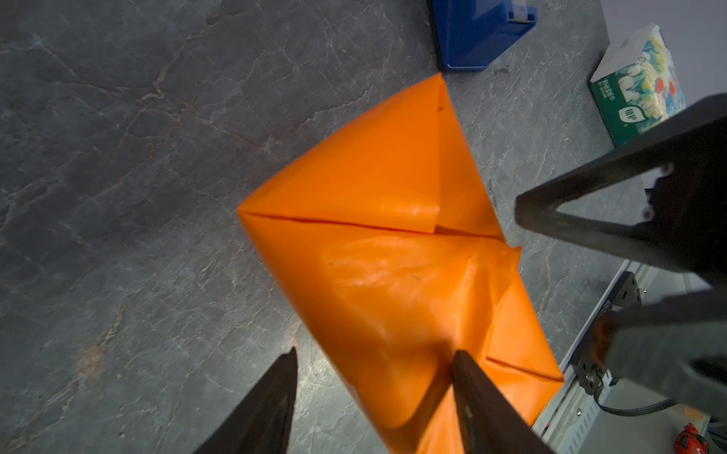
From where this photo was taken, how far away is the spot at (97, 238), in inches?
5.8 inches
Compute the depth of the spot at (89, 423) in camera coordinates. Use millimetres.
147 millimetres
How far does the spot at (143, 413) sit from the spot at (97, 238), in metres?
0.103 metres
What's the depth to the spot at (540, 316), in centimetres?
32.8 centimetres
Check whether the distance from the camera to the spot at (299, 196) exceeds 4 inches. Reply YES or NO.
NO
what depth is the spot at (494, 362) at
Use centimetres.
9.9 centimetres
